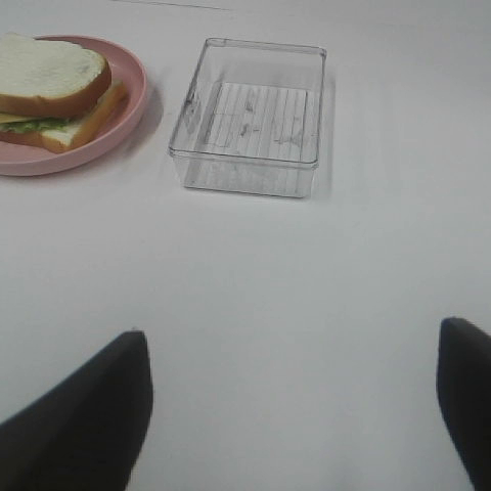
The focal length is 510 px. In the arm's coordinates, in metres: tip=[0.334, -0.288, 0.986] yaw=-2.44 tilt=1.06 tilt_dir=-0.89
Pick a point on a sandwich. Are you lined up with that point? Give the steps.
Sandwich: pixel (41, 88)
Where the gripper would land if it went straight down: below the image
Gap right in the image ≈ -0.208 m
Gap up in the image ≈ 0.346 m
Image right, in the arm's axes = (cos(yaw), sin(yaw)) = (cos(-2.44), sin(-2.44)) = (-0.764, -0.645)
Image up, in the arm's axes = (-sin(yaw), cos(yaw)) = (0.645, -0.764)
Move = gap right × image right + gap up × image up = -0.208 × (-0.764, -0.645) + 0.346 × (0.645, -0.764) = (0.382, -0.130) m
New position = tip + move = (0.334, -0.288) + (0.382, -0.130) = (0.716, -0.418) m
Length of the move = √(0.382² + (-0.130)²) = 0.404 m
Lined up (within 0.02 m)? 0.404 ≥ 0.02, so no
